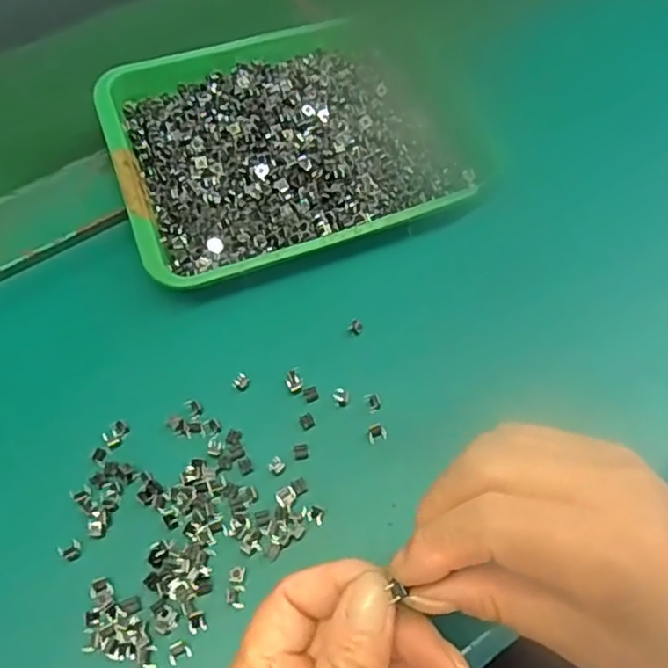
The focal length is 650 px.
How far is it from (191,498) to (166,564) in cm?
3.0

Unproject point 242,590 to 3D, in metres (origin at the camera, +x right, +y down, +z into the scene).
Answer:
(-0.039, 0.110, 0.277)

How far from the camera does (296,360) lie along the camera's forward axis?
33.2 centimetres

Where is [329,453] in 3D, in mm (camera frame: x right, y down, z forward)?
(-2, 57, 311)

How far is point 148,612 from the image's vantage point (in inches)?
10.77

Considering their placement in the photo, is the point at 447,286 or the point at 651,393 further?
the point at 447,286

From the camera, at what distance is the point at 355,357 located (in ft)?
1.102

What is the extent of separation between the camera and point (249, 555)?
0.932 ft

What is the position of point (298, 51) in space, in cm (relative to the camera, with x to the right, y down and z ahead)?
(-2.4, -18.8, 43.3)

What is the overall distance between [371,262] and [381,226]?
0.021 meters

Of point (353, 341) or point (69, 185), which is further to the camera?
point (69, 185)

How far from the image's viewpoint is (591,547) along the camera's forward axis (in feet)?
0.584

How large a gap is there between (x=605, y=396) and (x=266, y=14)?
364 mm

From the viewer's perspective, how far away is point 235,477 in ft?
0.993

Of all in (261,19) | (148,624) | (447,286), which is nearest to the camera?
(148,624)

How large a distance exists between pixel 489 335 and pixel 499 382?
29 millimetres

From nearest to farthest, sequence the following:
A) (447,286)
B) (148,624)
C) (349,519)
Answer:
(148,624)
(349,519)
(447,286)

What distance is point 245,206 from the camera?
364 mm

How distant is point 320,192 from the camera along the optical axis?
36.1cm

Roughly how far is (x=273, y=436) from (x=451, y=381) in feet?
0.319

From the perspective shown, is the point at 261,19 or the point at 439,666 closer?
the point at 439,666

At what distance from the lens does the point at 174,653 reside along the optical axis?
26.3 cm

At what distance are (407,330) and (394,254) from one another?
0.043 metres
